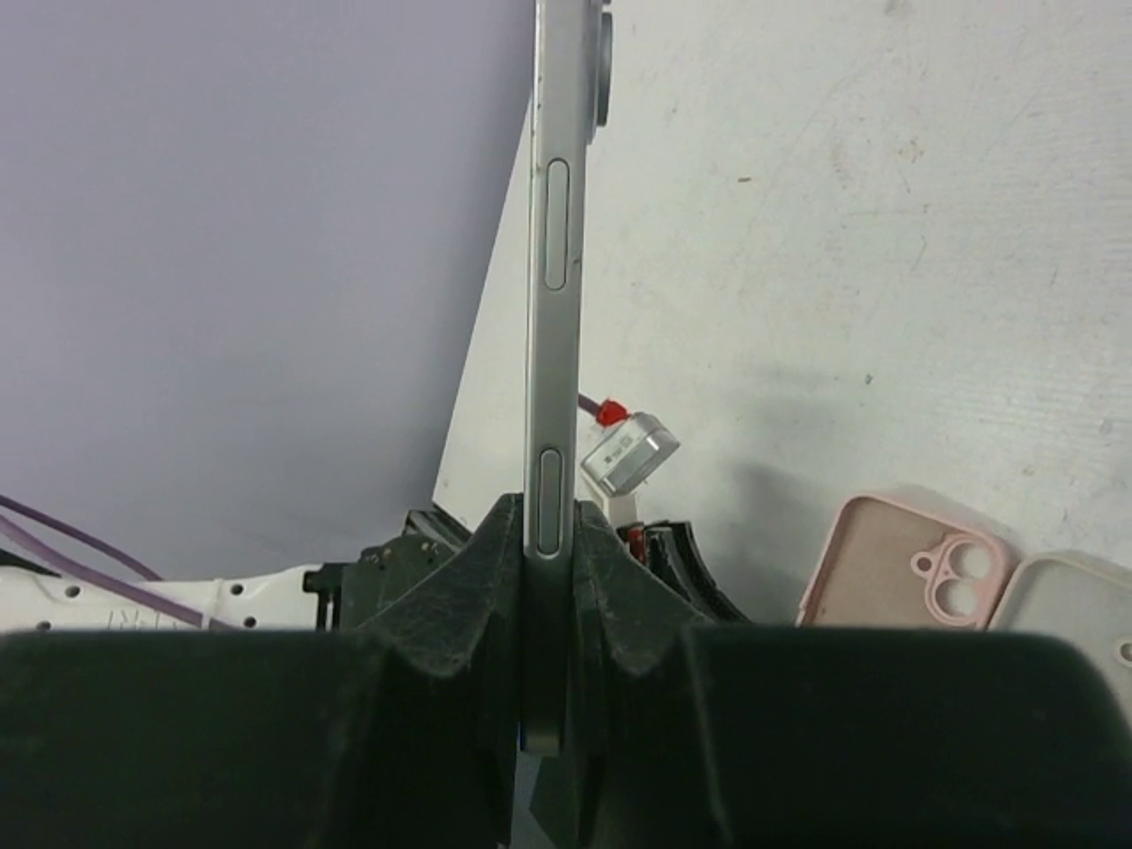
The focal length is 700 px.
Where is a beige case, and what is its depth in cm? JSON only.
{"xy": [902, 566], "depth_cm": 33.5}
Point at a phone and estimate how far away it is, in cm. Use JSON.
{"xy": [572, 27], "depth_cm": 9.6}
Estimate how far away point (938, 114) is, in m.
0.364
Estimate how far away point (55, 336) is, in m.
0.658
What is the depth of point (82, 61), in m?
0.631
